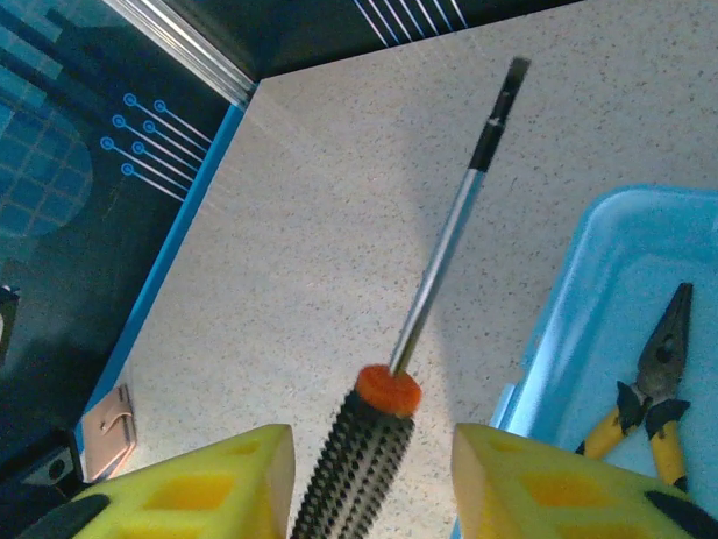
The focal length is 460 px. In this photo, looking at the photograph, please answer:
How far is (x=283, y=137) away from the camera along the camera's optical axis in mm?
612

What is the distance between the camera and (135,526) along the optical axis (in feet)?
0.189

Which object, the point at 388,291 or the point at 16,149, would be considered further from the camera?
the point at 16,149

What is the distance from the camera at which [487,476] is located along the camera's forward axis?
6.8cm

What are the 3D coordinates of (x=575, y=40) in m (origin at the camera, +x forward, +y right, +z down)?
(0.380, 0.182, -0.192)

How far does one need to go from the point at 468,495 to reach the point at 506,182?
321 mm

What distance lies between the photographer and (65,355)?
0.654 m

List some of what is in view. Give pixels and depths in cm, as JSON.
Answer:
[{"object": "table", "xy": [342, 192], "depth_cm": 48.8}, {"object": "screwdriver", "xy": [355, 461], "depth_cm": 7.8}, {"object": "case", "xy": [597, 262], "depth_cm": 25.2}]

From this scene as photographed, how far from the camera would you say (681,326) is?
0.245m

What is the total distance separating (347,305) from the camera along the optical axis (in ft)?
1.370

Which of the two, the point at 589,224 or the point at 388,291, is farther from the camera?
the point at 388,291

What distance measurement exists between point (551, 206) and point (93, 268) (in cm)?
62.7

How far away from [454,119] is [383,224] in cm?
11.9

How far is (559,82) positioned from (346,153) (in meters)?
0.228

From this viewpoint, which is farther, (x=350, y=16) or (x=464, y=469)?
(x=350, y=16)

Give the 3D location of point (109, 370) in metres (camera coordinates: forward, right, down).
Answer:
(0.678, -0.371, 0.151)

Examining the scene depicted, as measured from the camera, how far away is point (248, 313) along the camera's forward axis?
19.89 inches

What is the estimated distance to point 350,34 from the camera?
22.37 inches
